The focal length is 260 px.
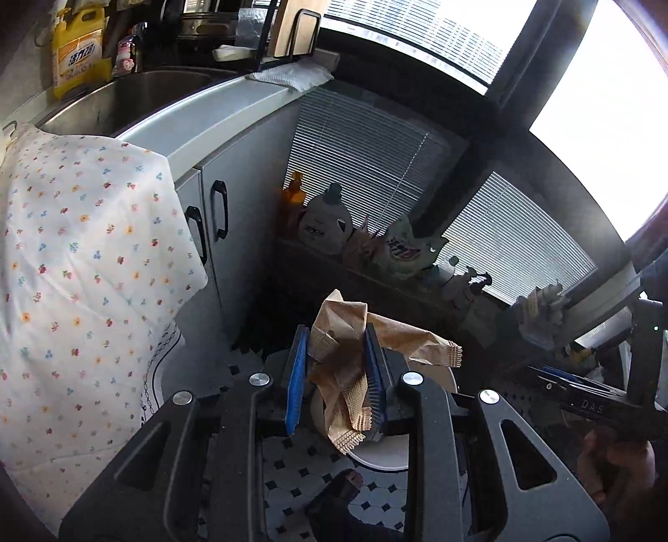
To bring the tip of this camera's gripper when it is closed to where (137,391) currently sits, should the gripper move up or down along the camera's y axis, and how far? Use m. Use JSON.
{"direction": "down", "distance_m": 0.105}

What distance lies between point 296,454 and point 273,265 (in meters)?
0.764

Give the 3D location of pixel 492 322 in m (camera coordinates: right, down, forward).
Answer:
(0.680, 0.235, 0.931)

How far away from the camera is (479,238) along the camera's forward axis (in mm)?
777

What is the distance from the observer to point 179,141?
0.201 m

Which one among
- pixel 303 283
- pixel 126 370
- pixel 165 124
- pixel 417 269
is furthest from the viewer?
pixel 303 283

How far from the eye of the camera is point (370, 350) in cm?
9.9

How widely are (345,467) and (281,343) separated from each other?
23.82 inches

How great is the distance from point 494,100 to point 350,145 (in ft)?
1.423

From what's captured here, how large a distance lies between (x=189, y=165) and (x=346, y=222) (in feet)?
1.990

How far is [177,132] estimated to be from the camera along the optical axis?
0.687 ft

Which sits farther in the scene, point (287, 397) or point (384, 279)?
point (384, 279)

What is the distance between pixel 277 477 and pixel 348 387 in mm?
987

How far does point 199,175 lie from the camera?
273 millimetres

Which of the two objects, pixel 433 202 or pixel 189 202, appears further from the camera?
pixel 433 202

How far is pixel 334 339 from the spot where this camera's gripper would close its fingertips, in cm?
1.4

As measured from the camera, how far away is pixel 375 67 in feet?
1.604

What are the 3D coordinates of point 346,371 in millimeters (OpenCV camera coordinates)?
(6, 49, 113)

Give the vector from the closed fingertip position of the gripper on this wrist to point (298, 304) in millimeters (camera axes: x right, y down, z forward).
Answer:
(-158, 132, 1004)

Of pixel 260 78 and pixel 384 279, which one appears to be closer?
pixel 260 78

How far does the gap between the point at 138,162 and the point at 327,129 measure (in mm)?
600

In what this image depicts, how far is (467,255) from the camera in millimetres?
840

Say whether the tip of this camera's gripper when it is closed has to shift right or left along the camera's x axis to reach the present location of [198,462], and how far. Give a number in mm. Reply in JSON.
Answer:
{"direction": "left", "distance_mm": 37}

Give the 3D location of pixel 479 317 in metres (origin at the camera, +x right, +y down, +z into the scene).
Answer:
(0.602, 0.206, 0.925)

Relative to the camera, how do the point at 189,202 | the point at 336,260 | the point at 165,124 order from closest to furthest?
the point at 165,124 → the point at 189,202 → the point at 336,260

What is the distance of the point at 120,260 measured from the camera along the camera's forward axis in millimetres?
159

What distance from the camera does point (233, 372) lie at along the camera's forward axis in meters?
0.911
